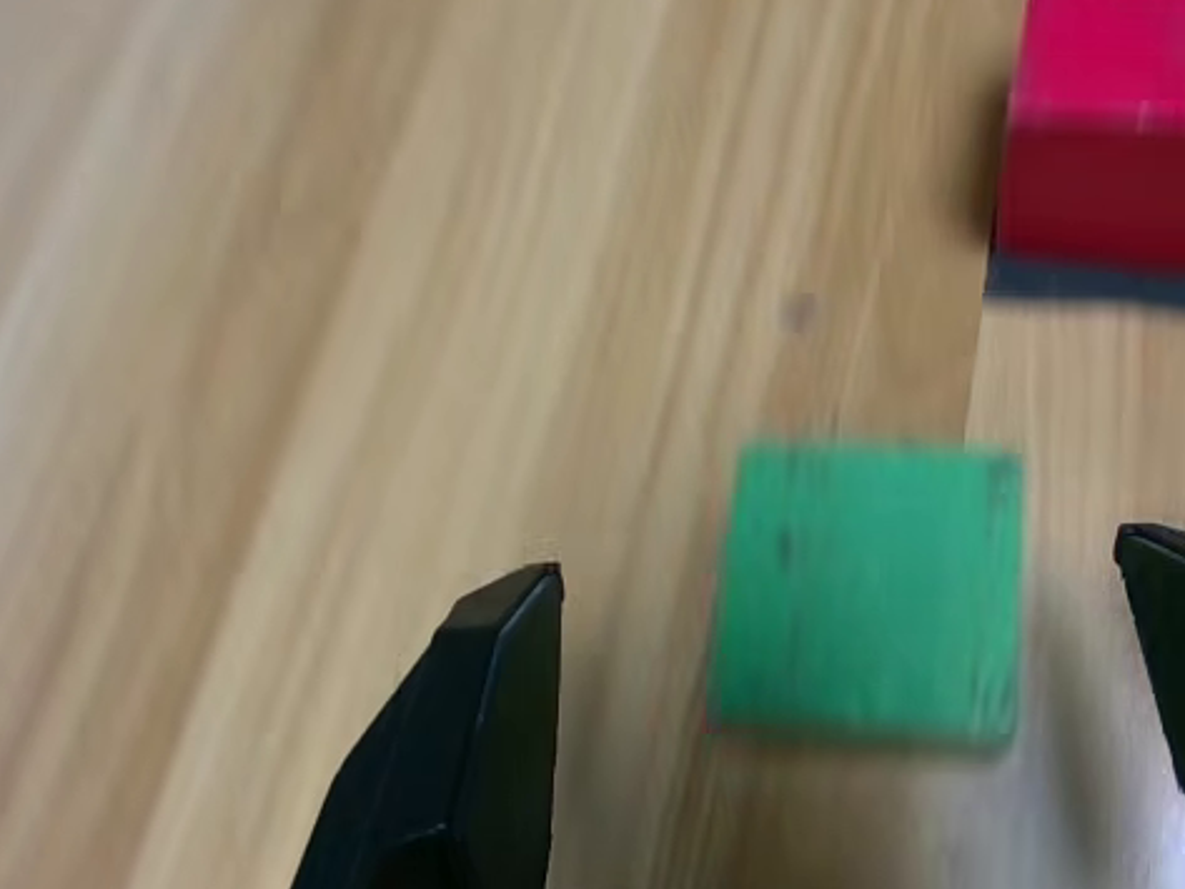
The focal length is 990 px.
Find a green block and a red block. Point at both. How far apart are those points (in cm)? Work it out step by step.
Green block: at (868, 607), depth ~ 13.9 cm
Red block: at (1141, 126), depth ~ 15.8 cm
Difference in the image plane ~ 8.9 cm
Depth difference = 15.8 - 13.9 = 1.9 cm
Straight-line distance = sqrt(difference in the image plane**2 + depth difference**2) = sqrt(8.9**2 + 1.9**2) = 9.1 cm
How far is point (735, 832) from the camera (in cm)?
17.1
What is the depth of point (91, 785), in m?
0.20
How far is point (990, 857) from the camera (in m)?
0.16
